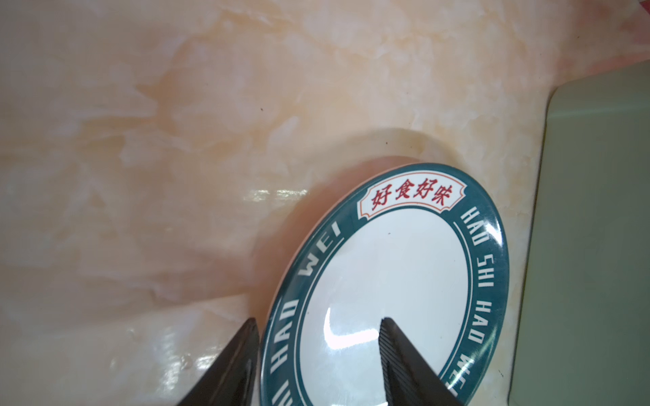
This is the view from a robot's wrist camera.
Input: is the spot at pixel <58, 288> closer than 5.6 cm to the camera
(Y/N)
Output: N.
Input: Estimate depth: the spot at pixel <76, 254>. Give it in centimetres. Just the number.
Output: 8.4
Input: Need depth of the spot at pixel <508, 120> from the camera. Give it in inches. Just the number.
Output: 6.8
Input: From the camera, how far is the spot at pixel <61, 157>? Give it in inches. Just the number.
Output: 3.1
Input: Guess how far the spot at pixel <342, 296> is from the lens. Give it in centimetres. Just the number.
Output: 12.7
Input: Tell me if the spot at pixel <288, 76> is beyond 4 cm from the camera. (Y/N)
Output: Y.
